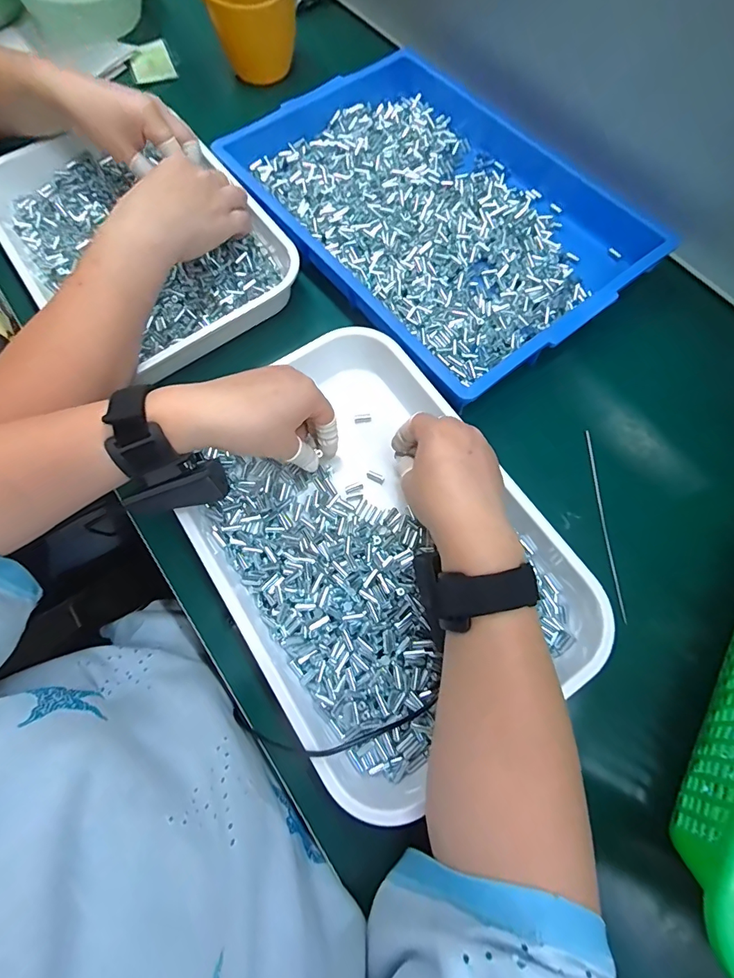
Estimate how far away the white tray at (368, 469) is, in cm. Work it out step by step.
Endpoints: (289, 353), (569, 697)
Physical size ≈ 37.0 cm
Size in pixels = sqrt((569 - 289)^2 + (697 - 353)^2) = 444 px
Focal length ≈ 440 px
Depth = focal length * physical size / size in pixels = 440 * 37.0 / 444 = 36.7 cm
